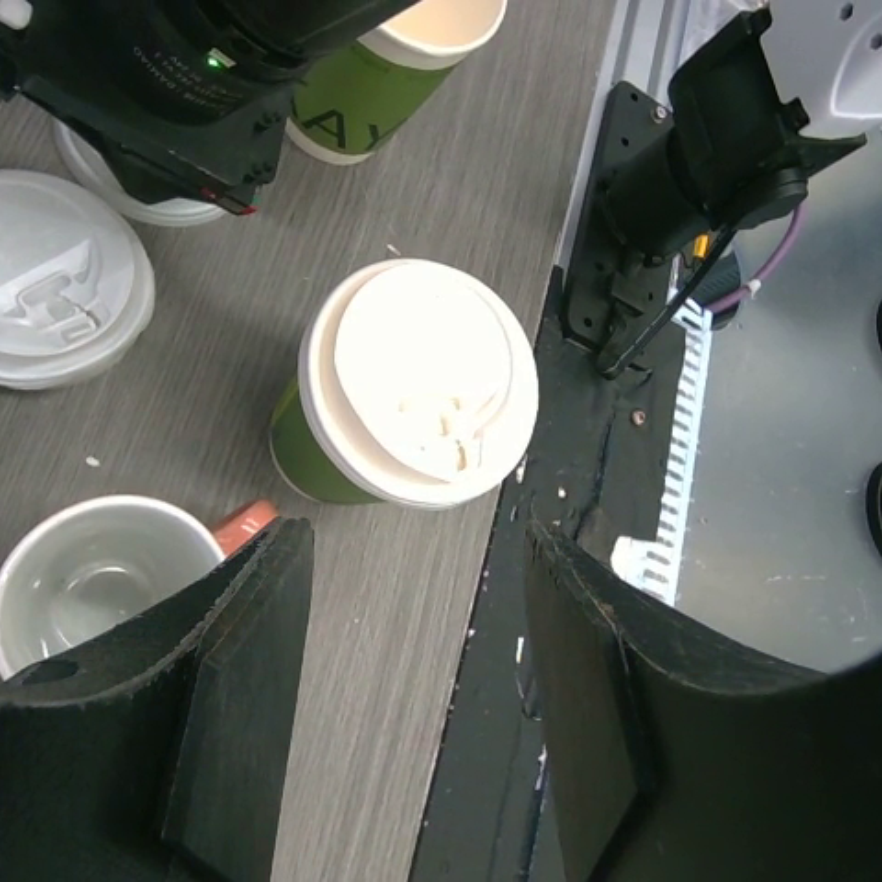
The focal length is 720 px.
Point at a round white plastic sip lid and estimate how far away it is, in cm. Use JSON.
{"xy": [22, 280], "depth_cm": 27.5}
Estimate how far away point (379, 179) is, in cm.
39.3
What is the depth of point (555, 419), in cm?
41.2
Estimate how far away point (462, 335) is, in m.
0.25
